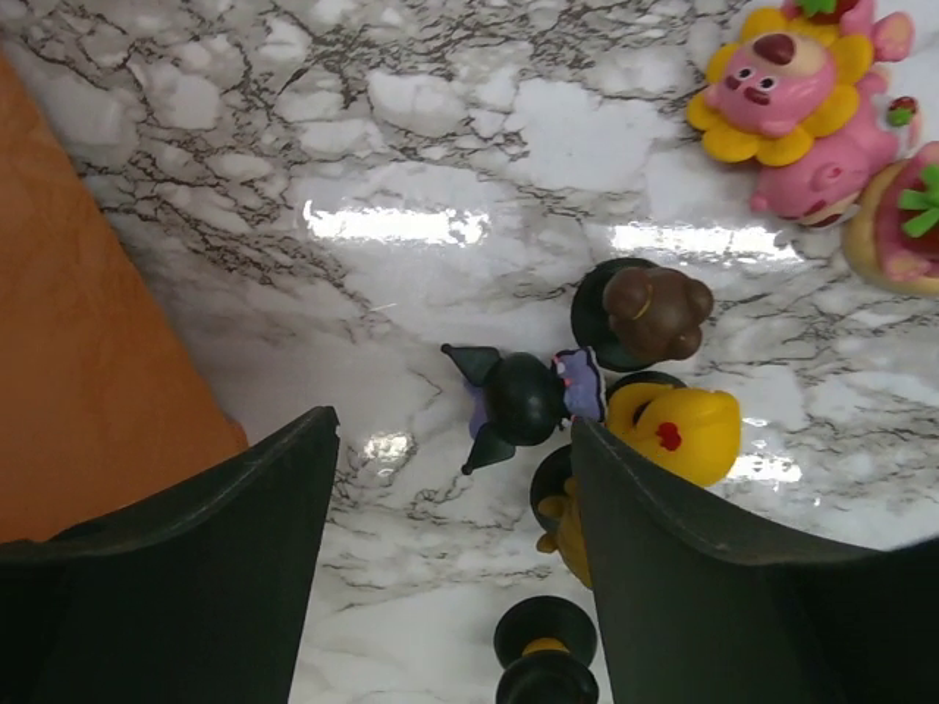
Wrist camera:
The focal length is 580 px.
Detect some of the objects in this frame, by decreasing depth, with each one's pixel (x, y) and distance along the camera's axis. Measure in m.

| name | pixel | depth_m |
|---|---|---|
| black figurine | [545, 646] | 0.249 |
| black figurine | [520, 399] | 0.214 |
| golden brown figurine | [567, 540] | 0.206 |
| pink bear flower figurine | [772, 84] | 0.192 |
| brown bear figurine | [656, 316] | 0.185 |
| yellow duck figurine | [693, 434] | 0.184 |
| orange paper bag | [103, 409] | 0.159 |

